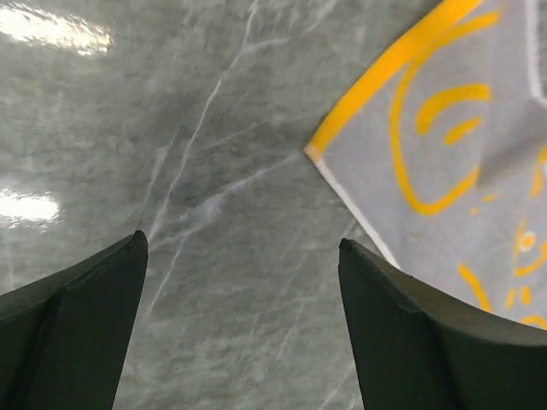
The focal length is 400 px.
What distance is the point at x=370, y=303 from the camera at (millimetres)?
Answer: 107 mm
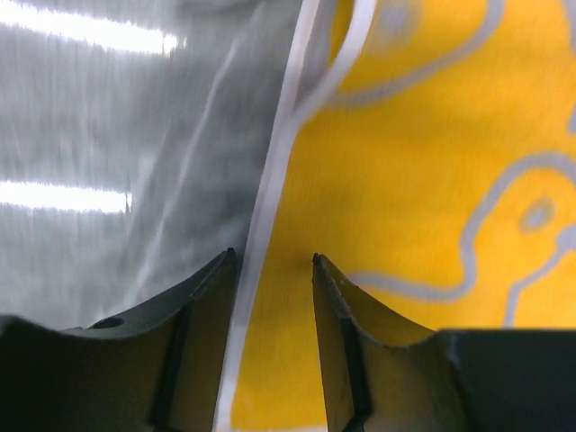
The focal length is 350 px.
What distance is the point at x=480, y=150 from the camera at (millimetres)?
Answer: 158 mm
